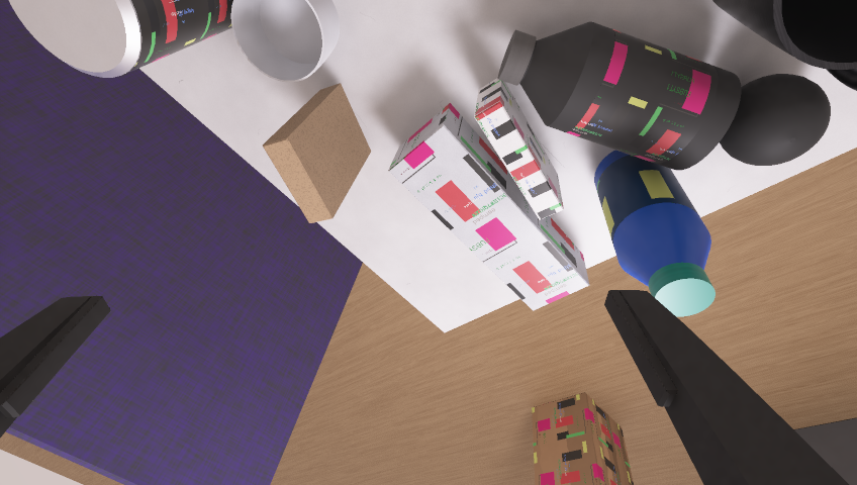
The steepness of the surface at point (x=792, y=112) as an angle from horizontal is 34 degrees.
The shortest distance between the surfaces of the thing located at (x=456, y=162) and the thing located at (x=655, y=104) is 45 mm.
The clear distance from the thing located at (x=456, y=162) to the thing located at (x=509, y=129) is 9 mm.
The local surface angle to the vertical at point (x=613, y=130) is 65 degrees.
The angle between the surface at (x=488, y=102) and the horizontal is 89 degrees.
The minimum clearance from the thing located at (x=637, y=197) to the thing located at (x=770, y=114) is 33 mm.
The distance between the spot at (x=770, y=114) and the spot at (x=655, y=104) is 72 mm.
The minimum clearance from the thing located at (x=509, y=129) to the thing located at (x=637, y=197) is 29 mm.
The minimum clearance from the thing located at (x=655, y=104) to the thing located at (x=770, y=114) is 13 mm.
